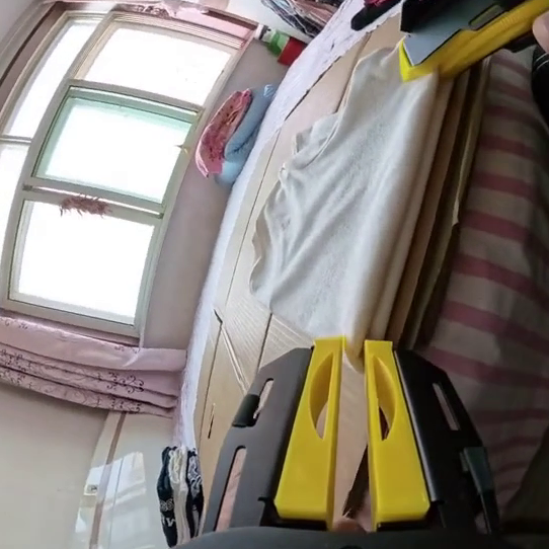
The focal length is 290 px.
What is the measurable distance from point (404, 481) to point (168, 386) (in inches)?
121.71

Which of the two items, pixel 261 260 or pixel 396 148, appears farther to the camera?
pixel 261 260

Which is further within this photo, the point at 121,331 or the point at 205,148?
the point at 121,331

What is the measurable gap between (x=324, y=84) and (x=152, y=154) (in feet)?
9.324

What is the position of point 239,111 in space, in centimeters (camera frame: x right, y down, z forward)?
(-35.7, -140.5, 235.0)

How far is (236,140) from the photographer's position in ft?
7.550

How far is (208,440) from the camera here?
3.050 feet

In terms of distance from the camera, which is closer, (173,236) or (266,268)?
(266,268)

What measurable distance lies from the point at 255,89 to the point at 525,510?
3292 mm

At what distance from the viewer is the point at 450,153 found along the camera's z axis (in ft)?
0.776

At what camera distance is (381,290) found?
0.252m

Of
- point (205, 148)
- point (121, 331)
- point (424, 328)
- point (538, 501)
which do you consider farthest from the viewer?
point (121, 331)

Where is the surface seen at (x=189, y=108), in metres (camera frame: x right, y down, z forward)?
(-1.043, -1.920, 3.085)

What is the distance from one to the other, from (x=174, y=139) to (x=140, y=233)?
1.097 meters

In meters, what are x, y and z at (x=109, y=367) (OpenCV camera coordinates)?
(-1.689, 0.811, 2.575)

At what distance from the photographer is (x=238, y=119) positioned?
92.06 inches

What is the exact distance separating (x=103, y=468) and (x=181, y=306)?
5.590 ft

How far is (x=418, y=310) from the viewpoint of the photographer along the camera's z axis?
0.801 ft

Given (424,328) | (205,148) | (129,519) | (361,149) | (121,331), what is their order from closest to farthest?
(424,328) → (361,149) → (129,519) → (205,148) → (121,331)

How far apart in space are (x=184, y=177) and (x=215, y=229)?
0.645m

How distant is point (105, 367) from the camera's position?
2566 millimetres

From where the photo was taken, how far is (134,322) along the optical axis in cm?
300.7

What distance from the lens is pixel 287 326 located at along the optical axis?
0.490 metres
